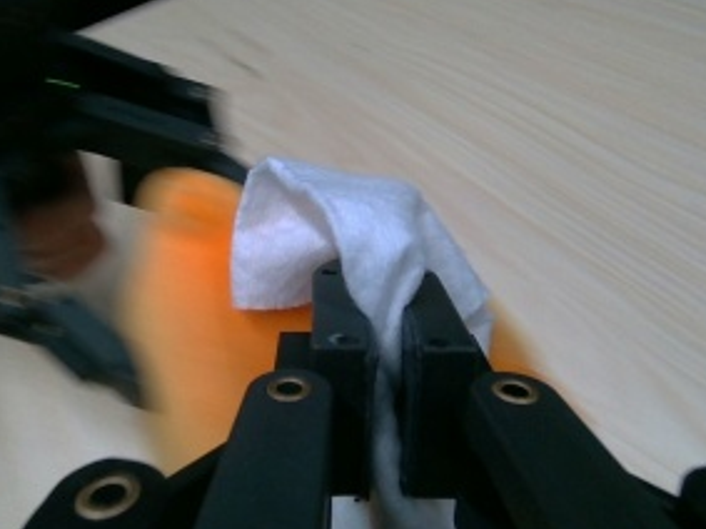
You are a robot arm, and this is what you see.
Operator: Tell me the distance between the camera and the surface at <180, 13>. A rough figure will do.
Robot: about 50 cm
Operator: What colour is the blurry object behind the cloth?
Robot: It is orange.
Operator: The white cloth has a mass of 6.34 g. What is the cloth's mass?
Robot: The cloth's mass is 6.34 g.
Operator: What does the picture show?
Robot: A black gripper holds a white cloth in front of a blurry orange object on a pale wood-grain surface, with another dark mechanical device at the left.
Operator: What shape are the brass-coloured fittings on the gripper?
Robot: Round rings
